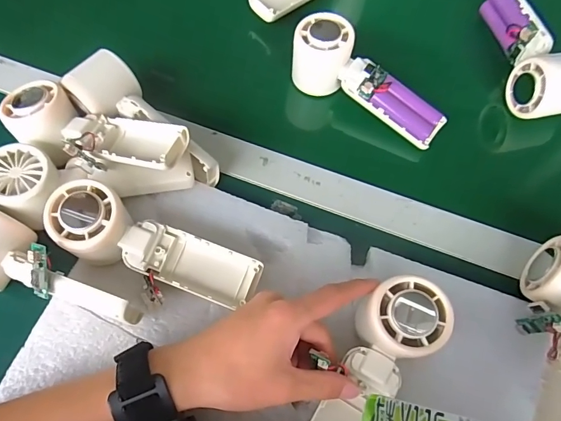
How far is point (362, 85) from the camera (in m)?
0.371
